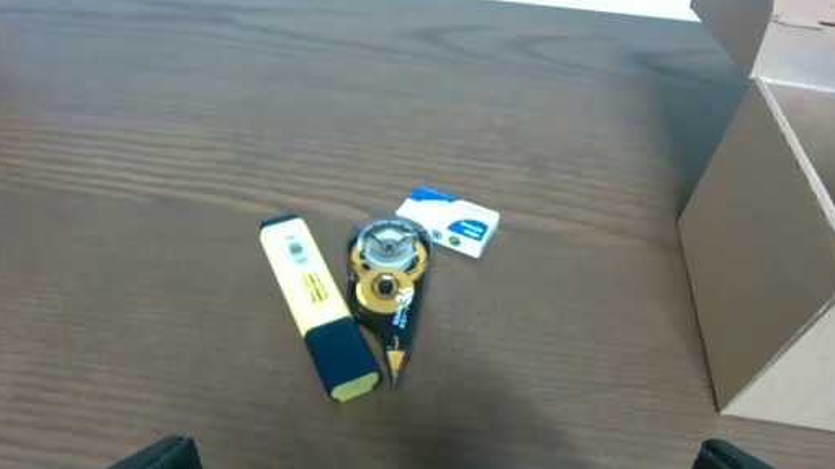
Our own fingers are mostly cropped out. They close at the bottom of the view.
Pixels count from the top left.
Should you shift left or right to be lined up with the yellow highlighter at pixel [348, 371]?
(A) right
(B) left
B
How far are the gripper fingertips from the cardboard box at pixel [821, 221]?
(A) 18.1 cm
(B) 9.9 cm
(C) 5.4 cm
A
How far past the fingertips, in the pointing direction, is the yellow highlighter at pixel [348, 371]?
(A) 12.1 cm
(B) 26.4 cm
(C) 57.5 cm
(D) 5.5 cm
A
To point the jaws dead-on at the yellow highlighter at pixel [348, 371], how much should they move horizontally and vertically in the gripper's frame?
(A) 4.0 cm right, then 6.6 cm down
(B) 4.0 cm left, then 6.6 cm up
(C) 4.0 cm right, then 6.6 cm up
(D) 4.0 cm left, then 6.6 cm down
D
